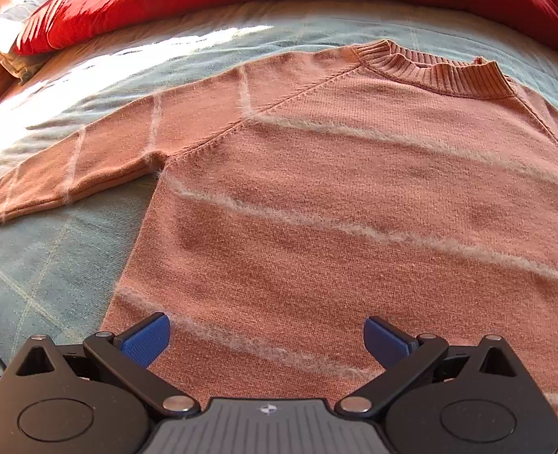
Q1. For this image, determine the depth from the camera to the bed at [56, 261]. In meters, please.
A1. about 0.232 meters

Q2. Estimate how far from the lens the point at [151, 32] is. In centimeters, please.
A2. about 48.7 centimeters

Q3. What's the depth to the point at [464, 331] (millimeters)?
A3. about 148 millimeters

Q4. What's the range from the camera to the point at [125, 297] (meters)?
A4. about 0.190 meters

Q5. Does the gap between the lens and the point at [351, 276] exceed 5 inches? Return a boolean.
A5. true

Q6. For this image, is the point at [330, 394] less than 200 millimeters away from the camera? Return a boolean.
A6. true

